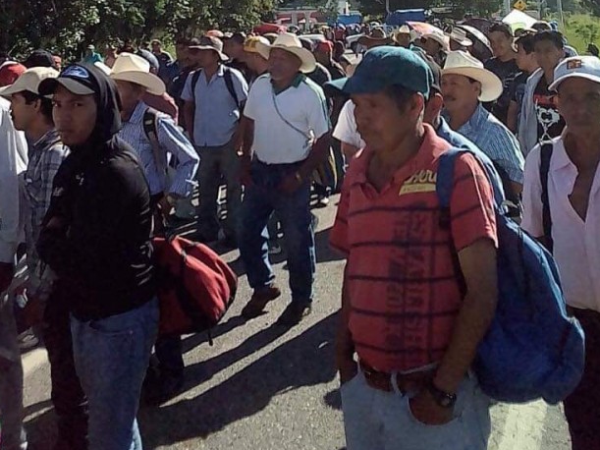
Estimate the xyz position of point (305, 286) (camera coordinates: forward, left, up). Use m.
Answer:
(5.57, -0.04, -0.41)

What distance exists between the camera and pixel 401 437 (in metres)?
2.24

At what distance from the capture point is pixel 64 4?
14837mm

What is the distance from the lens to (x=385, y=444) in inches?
90.4

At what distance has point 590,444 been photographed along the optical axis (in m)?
3.02

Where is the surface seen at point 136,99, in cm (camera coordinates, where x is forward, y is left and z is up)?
(462, 92, 70)

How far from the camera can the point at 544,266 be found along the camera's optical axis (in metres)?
2.22

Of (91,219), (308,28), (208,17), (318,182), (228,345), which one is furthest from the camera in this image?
(308,28)

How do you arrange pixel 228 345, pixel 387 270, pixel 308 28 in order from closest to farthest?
1. pixel 387 270
2. pixel 228 345
3. pixel 308 28

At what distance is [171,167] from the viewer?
15.4ft

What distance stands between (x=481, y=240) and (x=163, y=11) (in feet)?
61.5

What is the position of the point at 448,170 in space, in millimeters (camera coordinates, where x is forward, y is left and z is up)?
(2158, -389, 143)

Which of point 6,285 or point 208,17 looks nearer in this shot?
point 6,285

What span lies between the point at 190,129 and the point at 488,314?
18.5 ft

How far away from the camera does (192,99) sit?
7435 millimetres

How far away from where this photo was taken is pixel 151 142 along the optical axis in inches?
180

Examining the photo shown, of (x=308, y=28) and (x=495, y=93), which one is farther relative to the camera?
(x=308, y=28)

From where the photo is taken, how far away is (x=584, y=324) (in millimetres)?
2910

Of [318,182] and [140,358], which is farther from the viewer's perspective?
[318,182]

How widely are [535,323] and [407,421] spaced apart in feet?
1.42

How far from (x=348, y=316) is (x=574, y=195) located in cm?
97

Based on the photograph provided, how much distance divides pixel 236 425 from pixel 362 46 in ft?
28.1

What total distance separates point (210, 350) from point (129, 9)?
45.2ft
